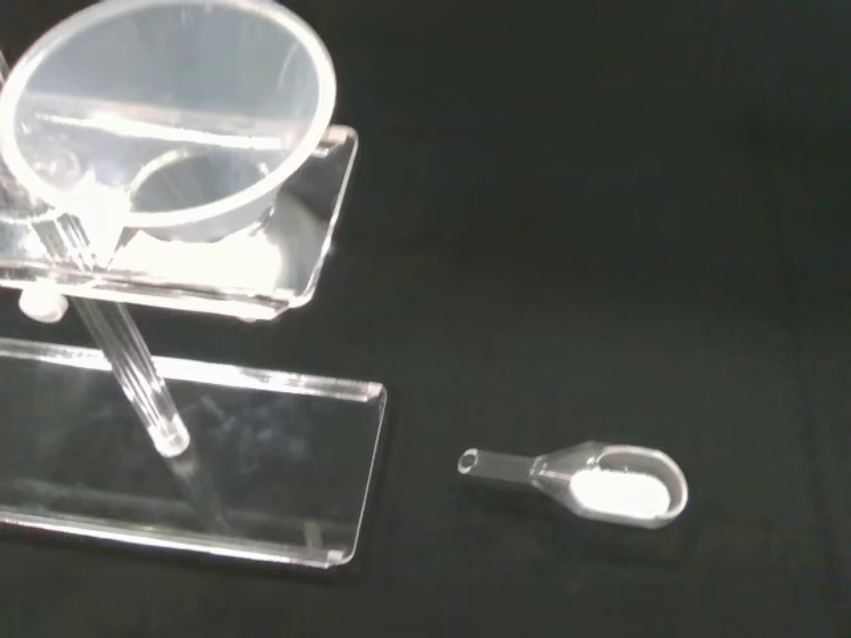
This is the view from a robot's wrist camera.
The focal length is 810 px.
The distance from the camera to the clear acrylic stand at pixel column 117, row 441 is 41 centimeters.
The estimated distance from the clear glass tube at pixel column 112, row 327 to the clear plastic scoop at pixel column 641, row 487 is 25 centimeters.
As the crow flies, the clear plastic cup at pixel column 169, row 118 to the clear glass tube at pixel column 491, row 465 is 22 centimeters.
